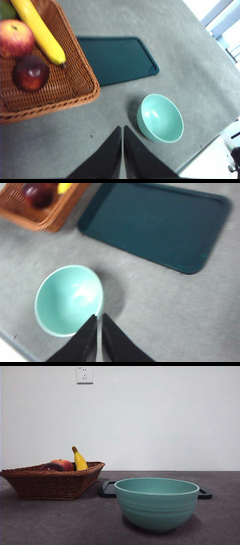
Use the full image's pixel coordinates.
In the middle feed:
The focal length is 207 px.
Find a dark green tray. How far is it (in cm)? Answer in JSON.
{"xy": [156, 221], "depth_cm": 39.8}
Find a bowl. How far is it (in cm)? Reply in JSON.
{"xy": [70, 299], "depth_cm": 39.3}
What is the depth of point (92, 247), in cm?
42.8
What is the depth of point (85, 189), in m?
0.495
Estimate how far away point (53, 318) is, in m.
0.351
